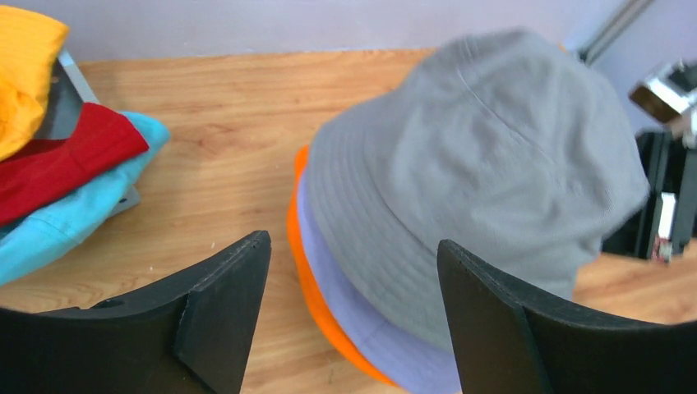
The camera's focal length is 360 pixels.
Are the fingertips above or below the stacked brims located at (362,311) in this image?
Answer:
above
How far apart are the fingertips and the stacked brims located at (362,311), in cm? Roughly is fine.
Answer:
11 cm
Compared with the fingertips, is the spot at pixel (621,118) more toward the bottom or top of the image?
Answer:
top
